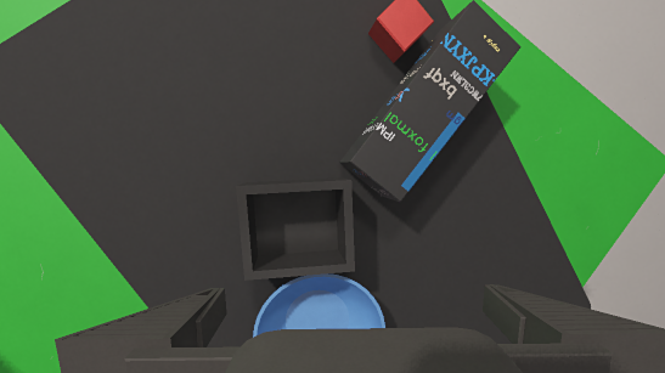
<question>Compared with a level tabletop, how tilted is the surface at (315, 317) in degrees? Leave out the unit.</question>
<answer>0</answer>
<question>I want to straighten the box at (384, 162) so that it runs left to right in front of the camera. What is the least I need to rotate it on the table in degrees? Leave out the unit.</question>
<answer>52</answer>
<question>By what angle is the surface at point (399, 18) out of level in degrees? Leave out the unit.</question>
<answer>0</answer>
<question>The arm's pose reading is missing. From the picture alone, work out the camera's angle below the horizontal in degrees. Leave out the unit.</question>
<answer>82</answer>
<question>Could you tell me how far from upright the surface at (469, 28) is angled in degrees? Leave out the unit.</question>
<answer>90</answer>
